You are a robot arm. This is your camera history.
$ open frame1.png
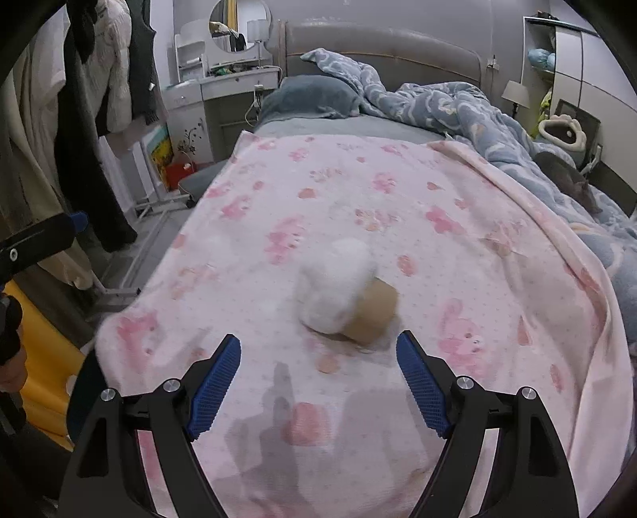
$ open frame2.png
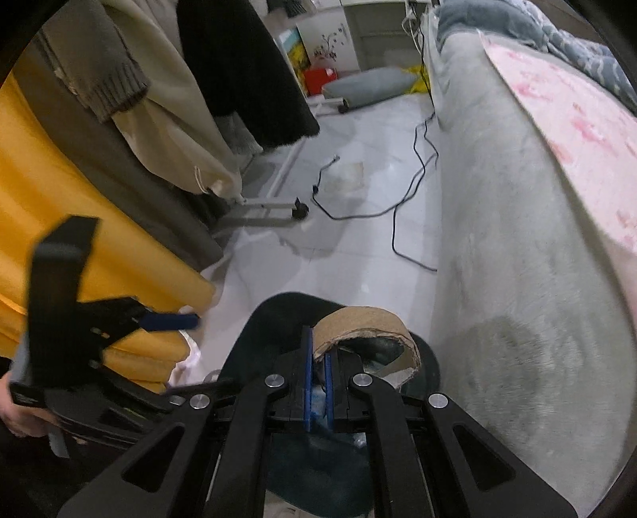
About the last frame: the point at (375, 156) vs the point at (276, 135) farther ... The point at (375, 156)
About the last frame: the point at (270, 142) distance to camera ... 451 millimetres
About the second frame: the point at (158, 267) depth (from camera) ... 469 millimetres
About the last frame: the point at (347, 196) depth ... 705 millimetres
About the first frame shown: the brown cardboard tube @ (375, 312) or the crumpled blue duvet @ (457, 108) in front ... The brown cardboard tube
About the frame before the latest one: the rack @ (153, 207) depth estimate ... 1144 millimetres
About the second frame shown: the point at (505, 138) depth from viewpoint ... 158 millimetres
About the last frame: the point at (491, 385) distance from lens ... 107 millimetres
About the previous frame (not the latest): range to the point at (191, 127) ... 1242 millimetres
